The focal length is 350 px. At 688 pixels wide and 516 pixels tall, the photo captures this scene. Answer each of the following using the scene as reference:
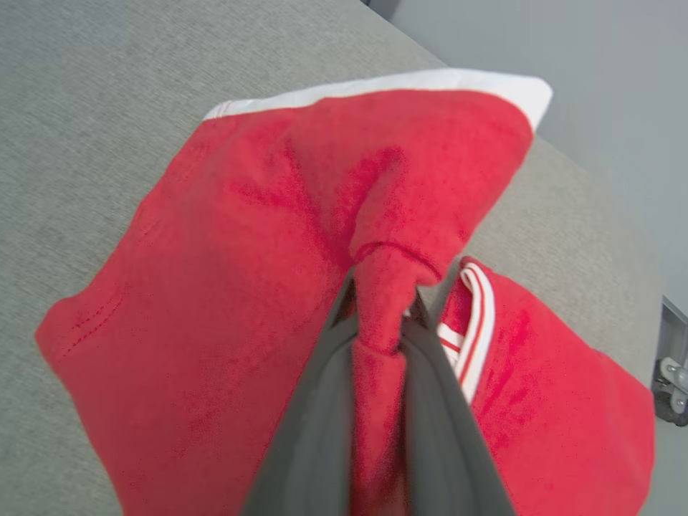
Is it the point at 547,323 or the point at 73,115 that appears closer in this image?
the point at 73,115

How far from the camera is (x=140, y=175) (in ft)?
0.65

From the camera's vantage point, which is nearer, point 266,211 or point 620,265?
point 266,211

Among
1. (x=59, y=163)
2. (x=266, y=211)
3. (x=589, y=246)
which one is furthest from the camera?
(x=589, y=246)

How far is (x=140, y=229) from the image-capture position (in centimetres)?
18.4

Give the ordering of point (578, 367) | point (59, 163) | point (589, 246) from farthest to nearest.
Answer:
point (589, 246) > point (578, 367) > point (59, 163)

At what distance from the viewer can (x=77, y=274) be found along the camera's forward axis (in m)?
0.18

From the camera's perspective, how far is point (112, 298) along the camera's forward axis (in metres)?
0.18

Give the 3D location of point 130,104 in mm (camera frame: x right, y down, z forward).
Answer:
(-120, -86, 205)

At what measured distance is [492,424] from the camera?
0.656 ft

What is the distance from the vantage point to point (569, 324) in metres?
0.27

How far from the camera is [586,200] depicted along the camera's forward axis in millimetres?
318

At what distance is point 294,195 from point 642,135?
60.7 centimetres

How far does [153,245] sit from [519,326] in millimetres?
217

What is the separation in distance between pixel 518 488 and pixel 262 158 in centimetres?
23.3

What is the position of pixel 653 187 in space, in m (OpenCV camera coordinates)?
(0.534, -0.123, 0.543)

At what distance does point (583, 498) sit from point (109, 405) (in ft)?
0.91

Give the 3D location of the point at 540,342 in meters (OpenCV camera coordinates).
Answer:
(0.130, 0.056, 0.221)

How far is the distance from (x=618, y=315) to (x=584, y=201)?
0.11 meters

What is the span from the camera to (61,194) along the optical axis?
18.6cm

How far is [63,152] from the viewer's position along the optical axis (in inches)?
7.49

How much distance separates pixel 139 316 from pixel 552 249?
29.5cm
